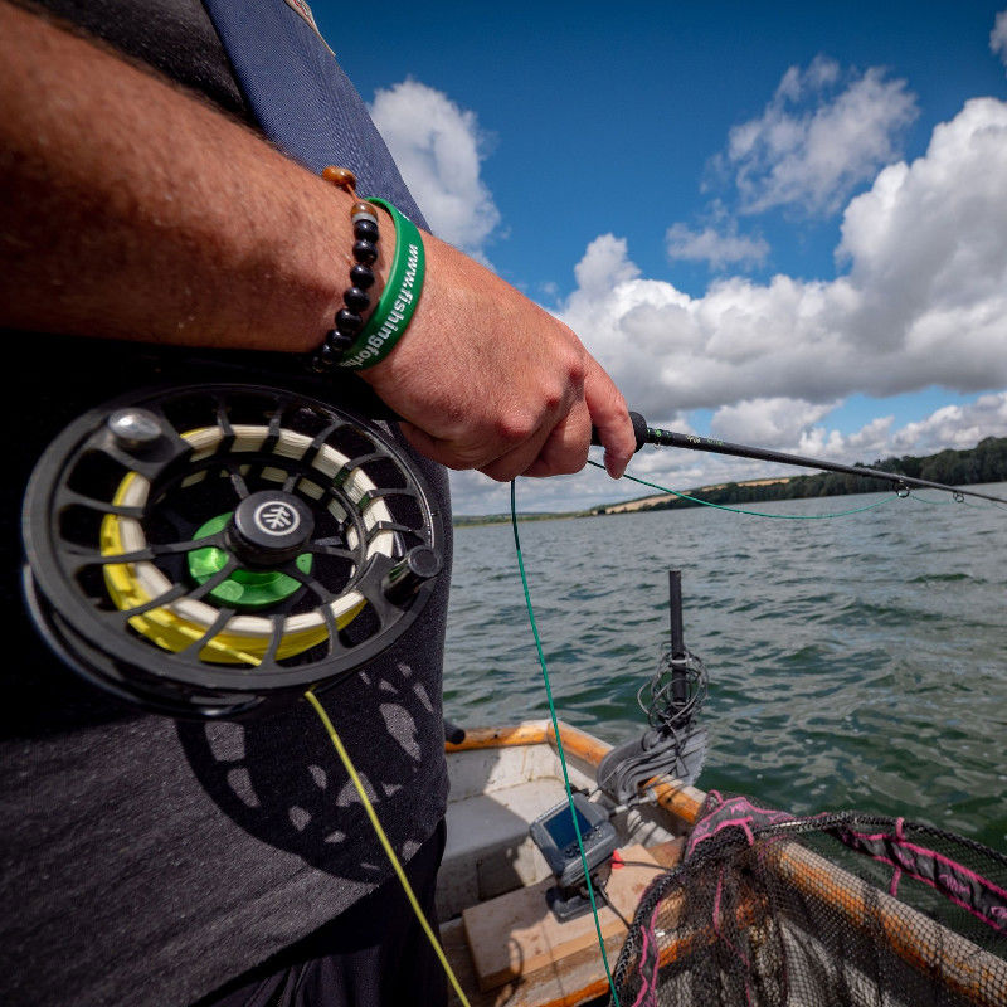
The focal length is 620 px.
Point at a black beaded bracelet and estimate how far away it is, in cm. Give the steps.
Position in the image: (356, 273)
Endpoints: (334, 366), (354, 175)
Size in the image = sqrt((354 - 334)^2 + (366 - 175)^2) = 192 px
Actual size: about 6.8 cm
Depth = focal length * actual size / size in the image = 620 * 6.8 / 192 = 22.0 cm
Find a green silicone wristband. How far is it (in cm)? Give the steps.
Position in the image: (392, 297)
Endpoints: (369, 366), (414, 224)
Size in the image = sqrt((414 - 369)^2 + (366 - 224)^2) = 149 px
Actual size: about 5.5 cm
Depth = focal length * actual size / size in the image = 620 * 5.5 / 149 = 22.9 cm
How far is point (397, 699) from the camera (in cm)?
28.6
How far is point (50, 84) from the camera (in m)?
0.148
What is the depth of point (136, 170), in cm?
16.2
